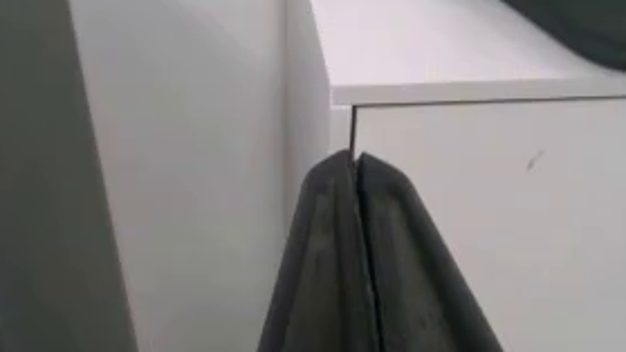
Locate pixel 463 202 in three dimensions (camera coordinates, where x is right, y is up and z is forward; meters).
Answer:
(0.067, -0.012, 0.327)

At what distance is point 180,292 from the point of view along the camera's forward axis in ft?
2.311

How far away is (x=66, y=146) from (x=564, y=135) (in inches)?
12.97

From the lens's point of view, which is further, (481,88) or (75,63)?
(75,63)

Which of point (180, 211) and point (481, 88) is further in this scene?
point (180, 211)

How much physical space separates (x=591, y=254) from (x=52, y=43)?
1.141 ft

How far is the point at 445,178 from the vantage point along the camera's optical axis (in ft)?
1.041

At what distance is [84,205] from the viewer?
21.13 inches

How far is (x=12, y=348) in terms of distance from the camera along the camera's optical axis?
14.84 inches

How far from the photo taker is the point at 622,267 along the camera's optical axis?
361 millimetres

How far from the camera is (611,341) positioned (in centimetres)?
39.8

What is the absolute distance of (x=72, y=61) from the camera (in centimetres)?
52.5

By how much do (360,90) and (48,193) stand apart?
9.64 inches

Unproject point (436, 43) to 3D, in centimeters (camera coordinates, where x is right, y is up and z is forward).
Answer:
(5.3, 5.6, 31.9)

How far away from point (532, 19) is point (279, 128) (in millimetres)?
299

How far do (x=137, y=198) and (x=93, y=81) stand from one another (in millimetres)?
116

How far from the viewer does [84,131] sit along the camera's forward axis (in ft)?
1.798

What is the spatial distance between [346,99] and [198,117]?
1.031ft

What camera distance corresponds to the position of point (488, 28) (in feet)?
1.084

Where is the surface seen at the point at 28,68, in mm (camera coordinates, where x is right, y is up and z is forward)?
(-163, 61, 418)

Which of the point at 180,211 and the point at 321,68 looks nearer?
the point at 321,68
